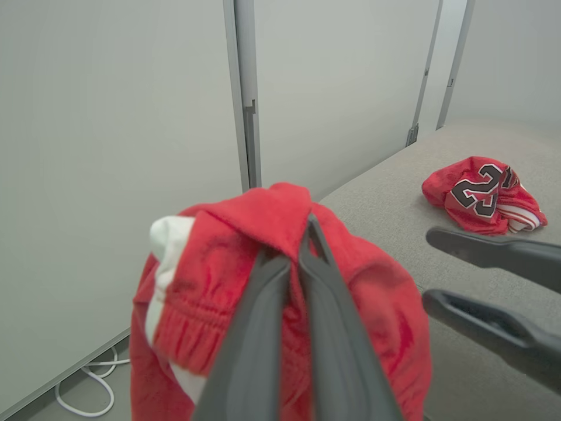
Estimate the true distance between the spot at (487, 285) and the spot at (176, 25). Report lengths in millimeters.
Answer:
approx. 649 mm
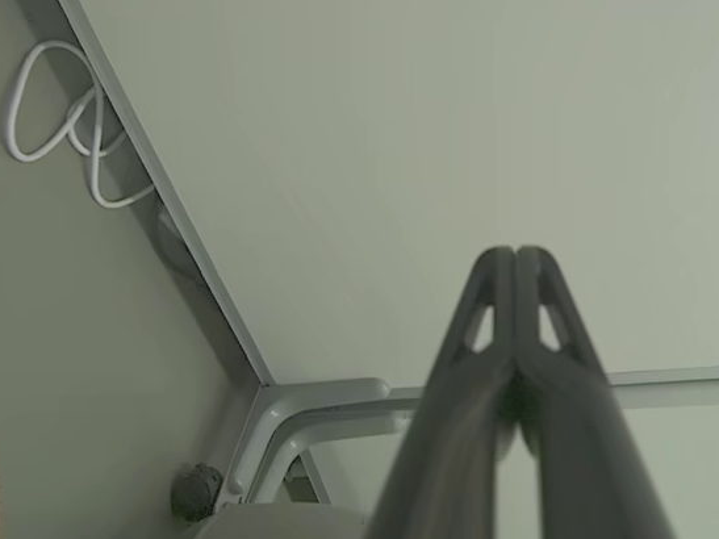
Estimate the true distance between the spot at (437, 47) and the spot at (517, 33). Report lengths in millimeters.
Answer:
approx. 80 mm
